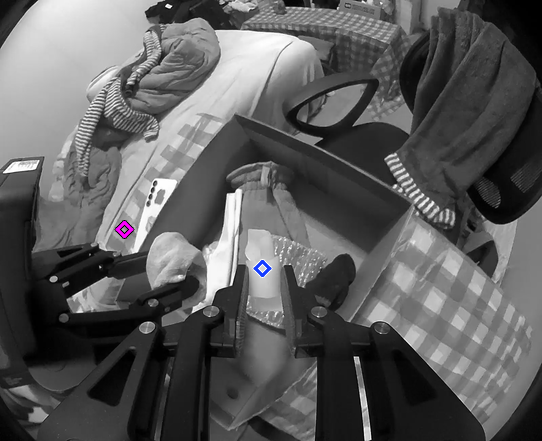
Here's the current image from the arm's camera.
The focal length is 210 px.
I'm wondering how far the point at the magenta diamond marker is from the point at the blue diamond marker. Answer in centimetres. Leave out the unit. 40.9
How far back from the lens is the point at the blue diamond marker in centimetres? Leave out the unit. 11.6
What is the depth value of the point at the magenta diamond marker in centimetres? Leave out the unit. 38.9
